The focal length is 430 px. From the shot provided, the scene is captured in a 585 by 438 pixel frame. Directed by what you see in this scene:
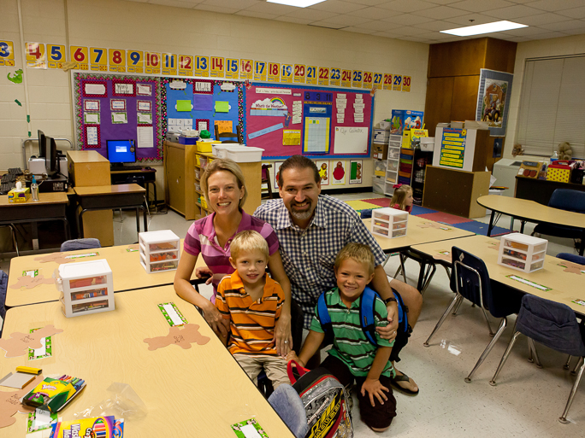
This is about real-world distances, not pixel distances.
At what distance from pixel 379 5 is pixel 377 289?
558 cm

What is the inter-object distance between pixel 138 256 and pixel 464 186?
234 inches

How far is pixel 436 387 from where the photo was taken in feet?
8.76

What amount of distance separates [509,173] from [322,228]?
730 centimetres

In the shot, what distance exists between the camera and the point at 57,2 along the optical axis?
5.92 meters

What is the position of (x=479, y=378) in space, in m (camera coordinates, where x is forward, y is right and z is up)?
(2.78, 1.19, -1.02)

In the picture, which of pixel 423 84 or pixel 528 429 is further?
pixel 423 84

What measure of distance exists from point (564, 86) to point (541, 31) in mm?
1172

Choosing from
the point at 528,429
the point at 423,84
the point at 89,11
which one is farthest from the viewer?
the point at 423,84

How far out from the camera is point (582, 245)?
475 centimetres

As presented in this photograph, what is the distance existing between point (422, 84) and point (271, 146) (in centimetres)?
396

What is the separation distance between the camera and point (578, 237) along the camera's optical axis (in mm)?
4861

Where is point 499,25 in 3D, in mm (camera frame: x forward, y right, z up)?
(7419, 3519, 3298)

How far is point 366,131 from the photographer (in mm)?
9181

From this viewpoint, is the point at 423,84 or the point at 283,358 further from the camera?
the point at 423,84

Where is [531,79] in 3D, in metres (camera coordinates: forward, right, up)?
(8.71, 4.75, 2.77)

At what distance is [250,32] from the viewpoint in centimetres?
744

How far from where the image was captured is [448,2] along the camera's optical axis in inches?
243

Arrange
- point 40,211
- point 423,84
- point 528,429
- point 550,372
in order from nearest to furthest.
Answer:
point 528,429, point 550,372, point 40,211, point 423,84

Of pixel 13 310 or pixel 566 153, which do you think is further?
pixel 566 153

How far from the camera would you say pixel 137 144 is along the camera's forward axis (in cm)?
685

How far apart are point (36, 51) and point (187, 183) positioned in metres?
2.73

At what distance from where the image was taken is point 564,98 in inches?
322
